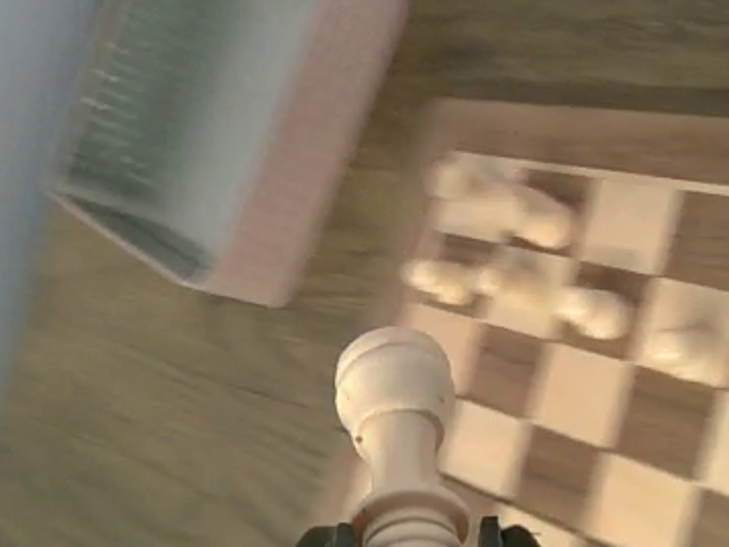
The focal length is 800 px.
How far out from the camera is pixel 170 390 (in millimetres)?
454

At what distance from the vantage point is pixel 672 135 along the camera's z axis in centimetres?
26.3

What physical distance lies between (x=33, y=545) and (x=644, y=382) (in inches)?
16.72

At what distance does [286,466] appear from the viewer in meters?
0.384

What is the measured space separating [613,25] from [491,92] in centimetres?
5.9

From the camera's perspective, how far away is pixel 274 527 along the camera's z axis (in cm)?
38.2

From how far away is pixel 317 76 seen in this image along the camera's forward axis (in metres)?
0.369

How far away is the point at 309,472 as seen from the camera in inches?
14.75

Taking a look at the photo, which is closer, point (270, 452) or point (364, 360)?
point (364, 360)

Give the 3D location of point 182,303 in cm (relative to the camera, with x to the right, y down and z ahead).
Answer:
(-10.4, 1.7, 46.2)

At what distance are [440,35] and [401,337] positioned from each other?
0.931 feet

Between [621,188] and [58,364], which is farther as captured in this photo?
[58,364]

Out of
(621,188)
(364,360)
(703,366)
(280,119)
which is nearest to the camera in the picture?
(364,360)

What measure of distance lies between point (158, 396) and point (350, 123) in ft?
0.638

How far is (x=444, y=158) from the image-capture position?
32.6cm

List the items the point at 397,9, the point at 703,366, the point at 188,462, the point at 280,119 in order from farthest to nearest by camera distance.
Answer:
1. the point at 188,462
2. the point at 397,9
3. the point at 280,119
4. the point at 703,366

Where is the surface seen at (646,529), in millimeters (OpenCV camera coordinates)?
(88, 80, 243)

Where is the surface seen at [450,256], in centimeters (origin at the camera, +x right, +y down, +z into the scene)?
(3.4, -0.7, 31.4)

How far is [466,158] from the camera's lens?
12.52 inches

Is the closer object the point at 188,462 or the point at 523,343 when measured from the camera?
the point at 523,343

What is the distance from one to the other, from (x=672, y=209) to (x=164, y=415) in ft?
1.008

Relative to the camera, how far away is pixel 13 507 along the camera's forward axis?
542mm

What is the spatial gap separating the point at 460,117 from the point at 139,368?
0.259 meters
